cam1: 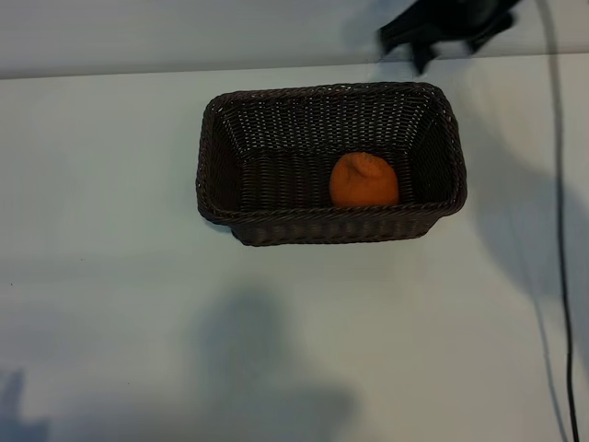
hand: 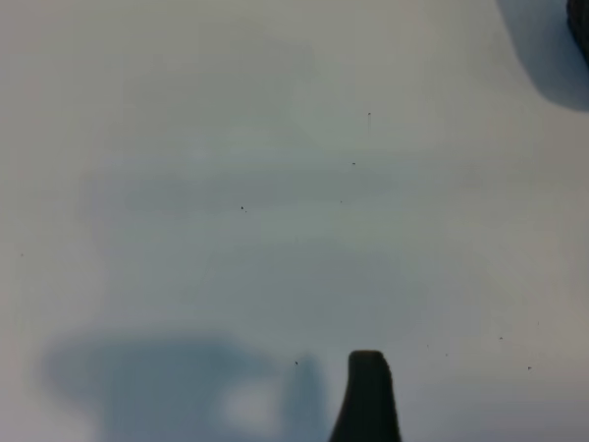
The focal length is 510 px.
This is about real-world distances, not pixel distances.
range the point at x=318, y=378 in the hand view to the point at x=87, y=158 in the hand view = 211 mm
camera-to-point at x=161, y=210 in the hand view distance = 332 mm
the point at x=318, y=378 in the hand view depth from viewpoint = 289 mm
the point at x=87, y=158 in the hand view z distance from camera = 347 mm
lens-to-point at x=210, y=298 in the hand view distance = 308 mm
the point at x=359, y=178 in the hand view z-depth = 341 mm
